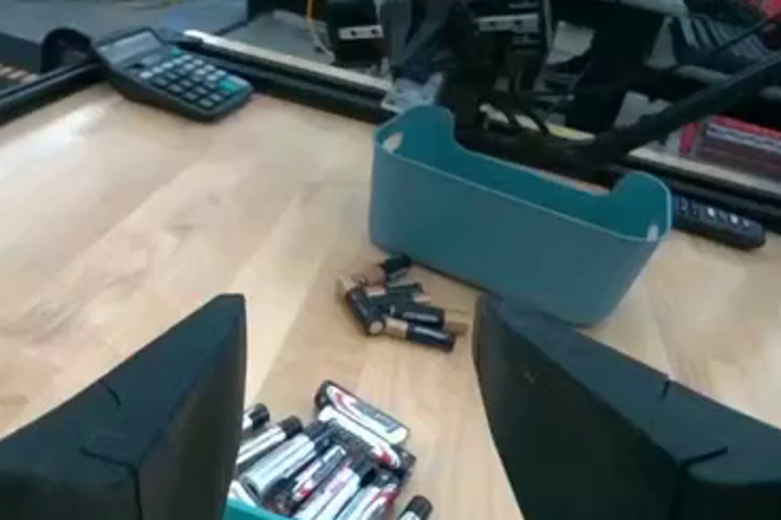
[INFO] the silvery-white batteries at pixel x=325, y=451 vert. offset from the gripper's centerline, wrist cam: down 156 mm
[INFO] Euclidean distance to the thinner dark batteries at pixel x=400, y=310 from fingertips: 320 mm
[INFO] lateral correction for the silvery-white batteries at pixel x=325, y=451: left 3 mm
